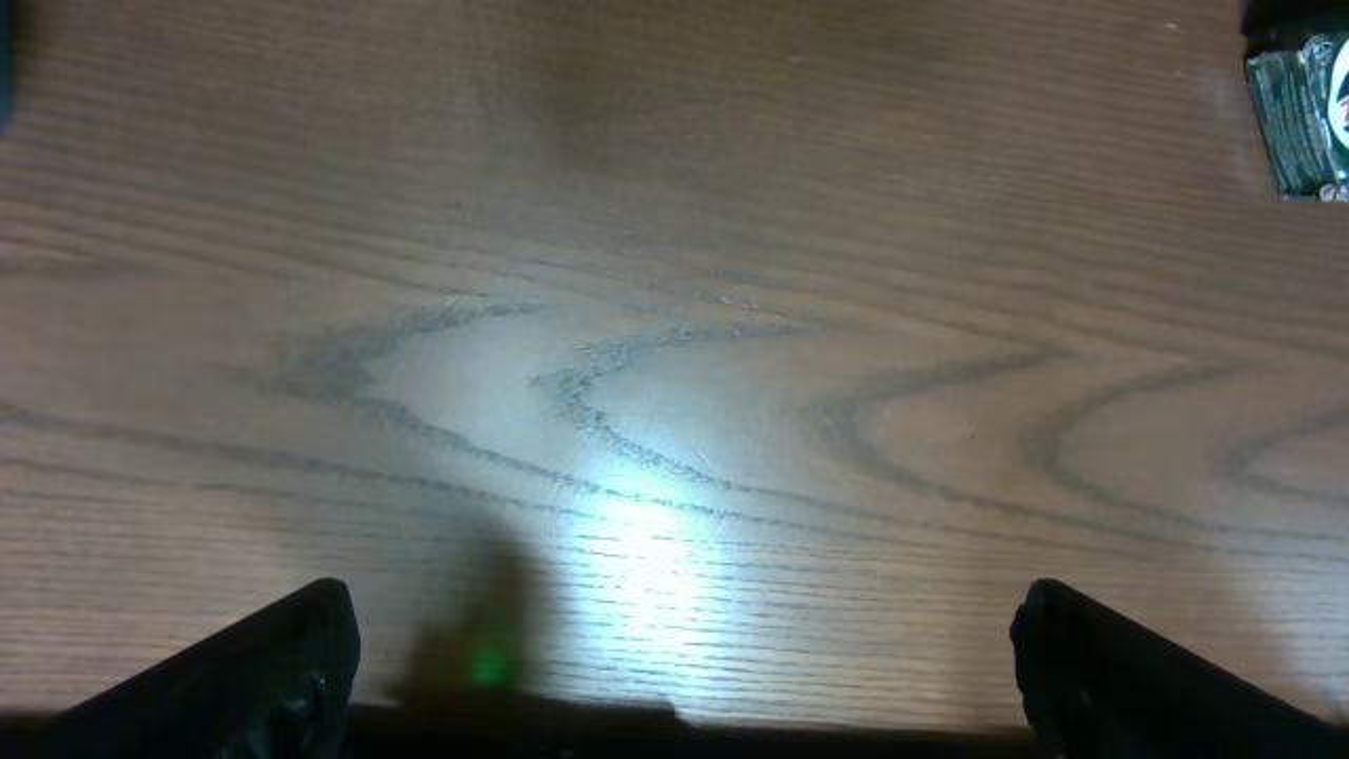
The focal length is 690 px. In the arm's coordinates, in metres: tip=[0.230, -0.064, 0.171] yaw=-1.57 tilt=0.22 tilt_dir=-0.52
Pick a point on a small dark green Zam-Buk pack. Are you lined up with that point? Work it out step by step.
Small dark green Zam-Buk pack: pixel (1303, 64)
Where the gripper would land: (623, 346)
Gap right in the picture ≈ 0.244 m
Gap up in the picture ≈ 0.107 m
Picture right, in the arm's axes = (cos(yaw), sin(yaw)) = (cos(-1.57), sin(-1.57)) = (0.001, -1.000)
Picture up, in the arm's axes = (-sin(yaw), cos(yaw)) = (1.000, 0.001)
Move = gap right * picture right + gap up * picture up = 0.244 * (0.001, -1.000) + 0.107 * (1.000, 0.001) = (0.107, -0.244) m
Target = tip + move = (0.230, -0.064) + (0.107, -0.244) = (0.337, -0.308) m
Distance to move = sqrt(0.107^2 + (-0.244)^2) = 0.266 m
Lined up (within 0.02 m)? 0.266 >= 0.02, so no
